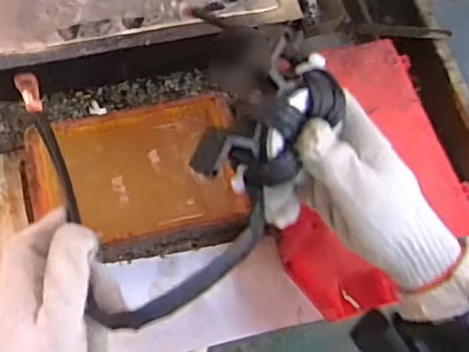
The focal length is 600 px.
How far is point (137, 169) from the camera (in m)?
0.553
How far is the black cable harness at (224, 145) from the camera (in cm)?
40.4
